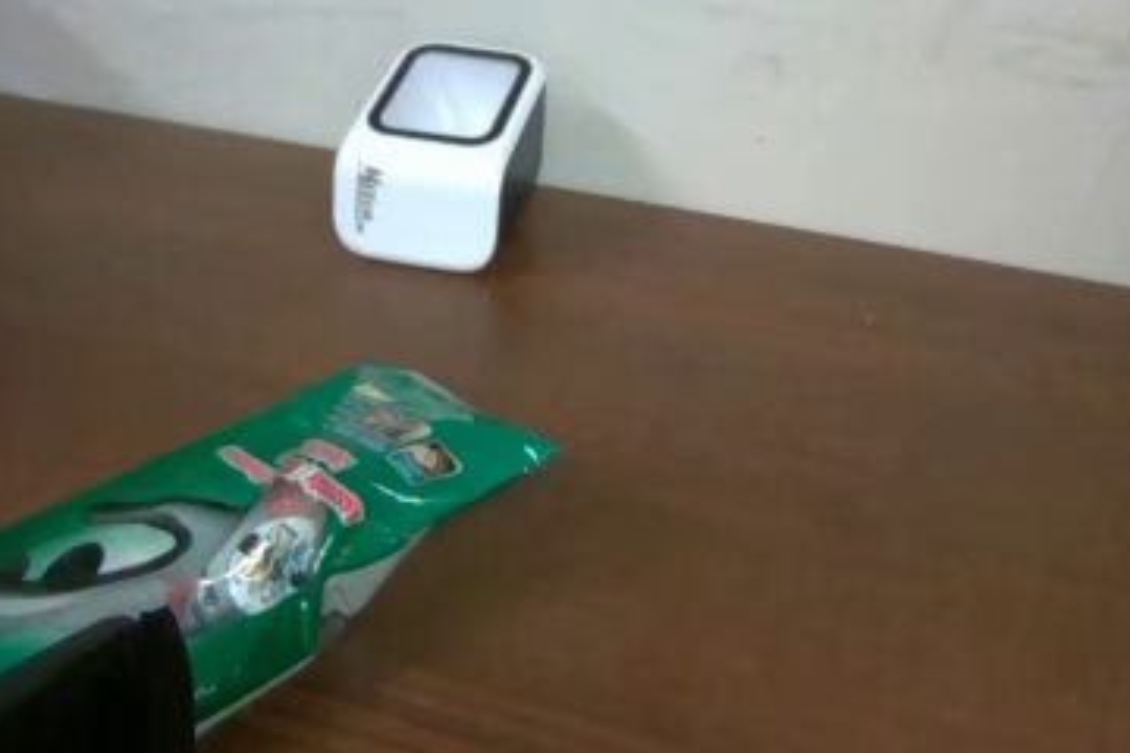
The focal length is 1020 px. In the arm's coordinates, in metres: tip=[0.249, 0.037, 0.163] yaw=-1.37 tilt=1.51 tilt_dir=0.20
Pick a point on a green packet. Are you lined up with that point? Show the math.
Green packet: at (349, 475)
Spot straight below the gripper: below the picture
Offset right in the picture ≈ -0.092 m
Offset up in the picture ≈ 0.191 m
Picture right, in the arm's axes = (cos(yaw), sin(yaw)) = (cos(-1.37), sin(-1.37)) = (0.199, -0.980)
Picture up, in the arm's axes = (-sin(yaw), cos(yaw)) = (0.980, 0.199)
Move = offset right * picture right + offset up * picture up = -0.092 * (0.199, -0.980) + 0.191 * (0.980, 0.199) = (0.169, 0.128) m
Target = tip + move = (0.249, 0.037) + (0.169, 0.128) = (0.418, 0.165) m
Length of the move = sqrt(0.169^2 + 0.128^2) = 0.212 m
Lined up (within 0.02 m)? 0.212 >= 0.02, so no
